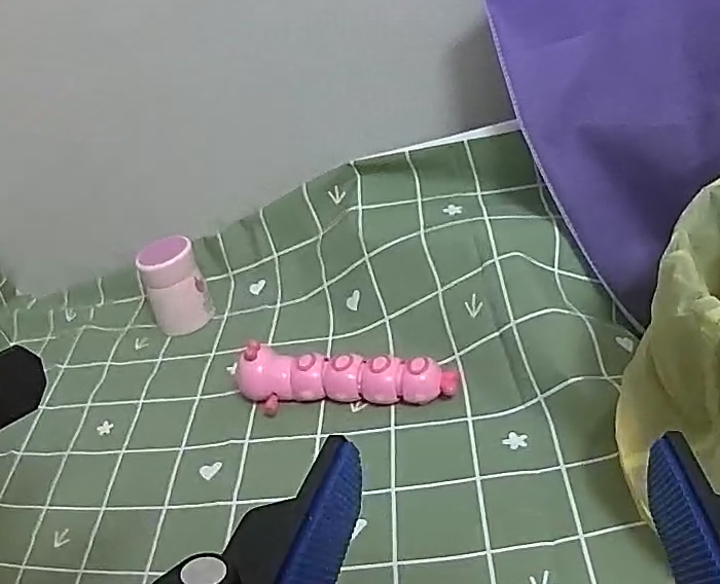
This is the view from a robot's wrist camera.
- depth excess of the surface at (51, 550) over the surface at (703, 583): 261 mm
- the surface at (525, 386)–the surface at (689, 418) distance: 112 mm
- the surface at (689, 418) observed depth: 265 mm
- range to the surface at (525, 386): 361 mm
- the surface at (430, 413) or the surface at (185, 143) in front: The surface at (430, 413)
